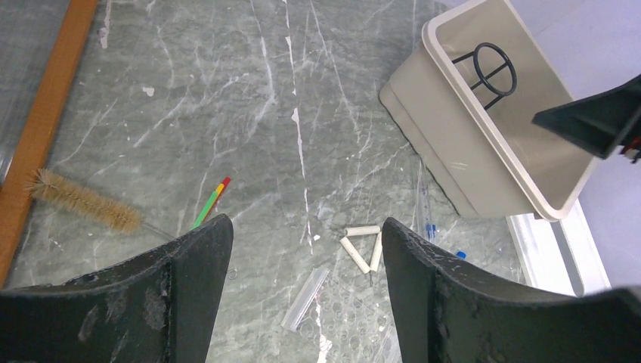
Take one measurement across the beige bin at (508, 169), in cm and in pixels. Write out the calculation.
Real size ≈ 28.0 cm
Opposite edges: (426, 23), (557, 220)
Size in the image = √((557 - 426)² + (220 - 23)²) = 237 px
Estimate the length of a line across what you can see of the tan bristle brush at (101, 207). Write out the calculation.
Real size ≈ 2.4 cm
Opposite edges: (97, 221), (106, 196)
Size in the image = √((106 - 97)² + (221 - 196)²) = 27 px
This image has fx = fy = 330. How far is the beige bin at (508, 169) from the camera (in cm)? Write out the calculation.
Distance = focal length · real size / size in the image = 330 · 28.0 / 237 = 39.0 cm
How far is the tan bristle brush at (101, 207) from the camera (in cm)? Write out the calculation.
Distance = focal length · real size / size in the image = 330 · 2.4 / 27 = 29.3 cm
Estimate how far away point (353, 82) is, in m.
0.501
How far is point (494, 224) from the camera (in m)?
0.548
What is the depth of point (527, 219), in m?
0.566
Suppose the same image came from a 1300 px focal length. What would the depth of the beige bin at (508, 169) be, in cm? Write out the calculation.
Distance = focal length · real size / size in the image = 1300 · 28.0 / 237 = 153.6 cm
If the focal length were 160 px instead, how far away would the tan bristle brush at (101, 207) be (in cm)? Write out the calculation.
Distance = focal length · real size / size in the image = 160 · 2.4 / 27 = 14.2 cm
